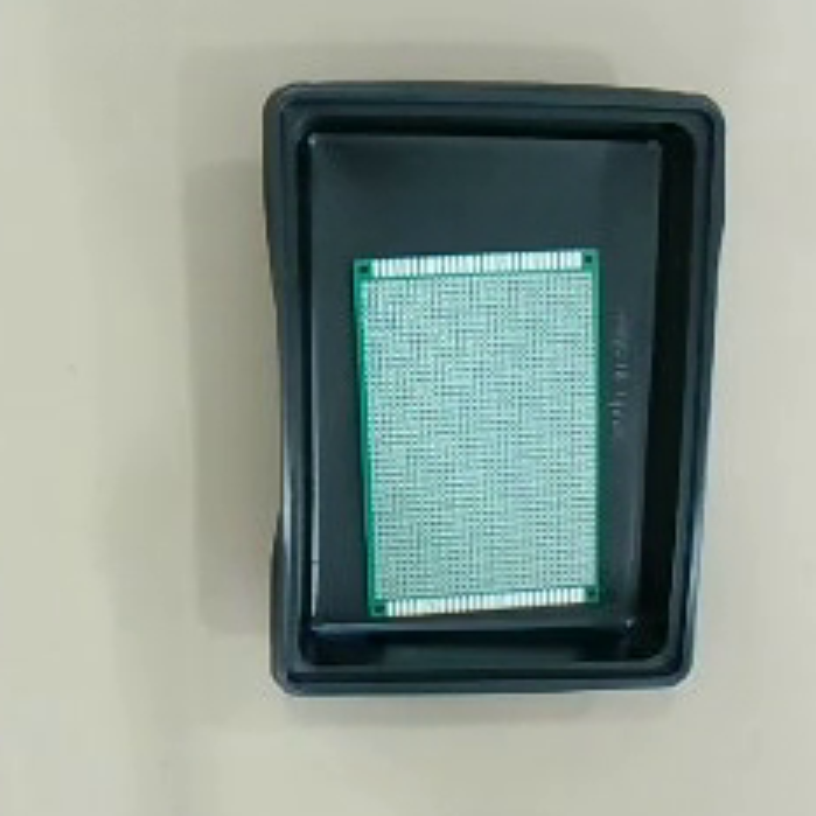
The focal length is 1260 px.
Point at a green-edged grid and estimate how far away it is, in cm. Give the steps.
Location: (481, 439)
Edge pixels: (474, 253), (490, 610)
Size in the image = sqrt((490 - 474)^2 + (610 - 253)^2) = 357 px
True size ≈ 12.0 cm
Distance from the camera = focal length * true size / size in the image = 1260 * 12.0 / 357 = 42.4 cm
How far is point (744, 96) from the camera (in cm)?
37.5
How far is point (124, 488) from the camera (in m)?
0.414
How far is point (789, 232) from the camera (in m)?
0.387
